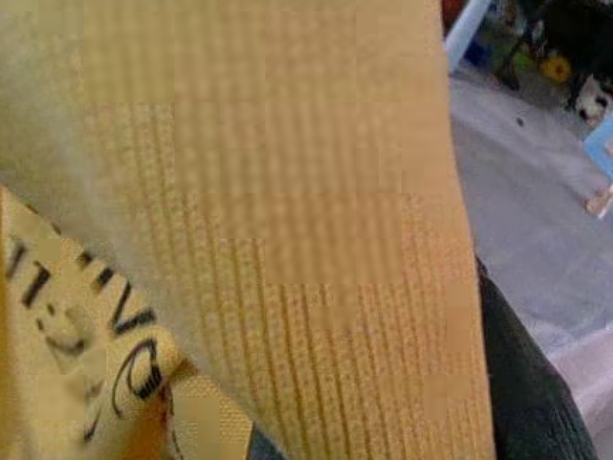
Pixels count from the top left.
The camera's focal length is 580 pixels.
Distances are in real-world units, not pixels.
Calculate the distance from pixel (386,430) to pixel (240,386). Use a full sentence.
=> Going straight from pixel (386,430) to pixel (240,386) covers 16 millimetres.
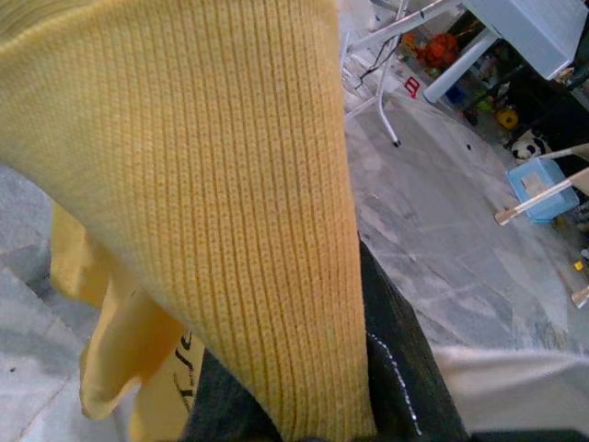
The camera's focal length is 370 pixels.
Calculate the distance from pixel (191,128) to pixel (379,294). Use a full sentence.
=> Going straight from pixel (191,128) to pixel (379,294) covers 44 millimetres.
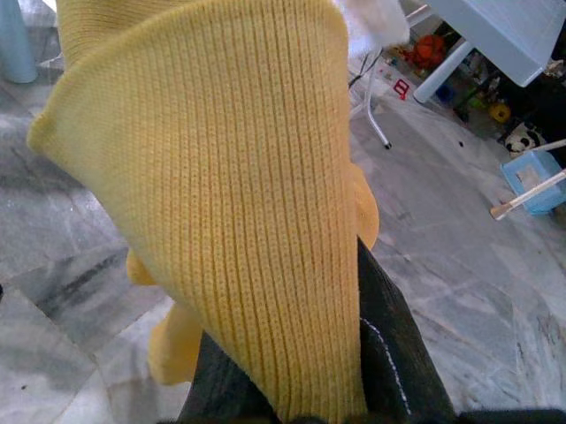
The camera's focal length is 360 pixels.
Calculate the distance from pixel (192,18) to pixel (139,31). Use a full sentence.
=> Going straight from pixel (192,18) to pixel (139,31) covers 10 millimetres.
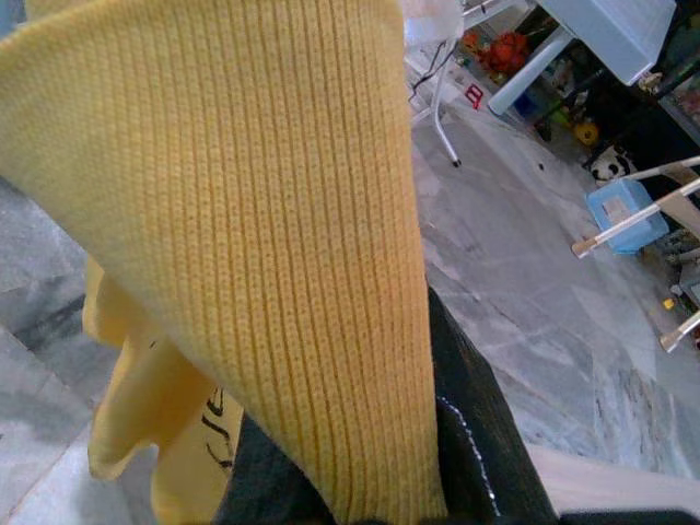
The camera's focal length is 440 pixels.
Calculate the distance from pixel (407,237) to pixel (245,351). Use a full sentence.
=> Going straight from pixel (407,237) to pixel (245,351) covers 27 millimetres.
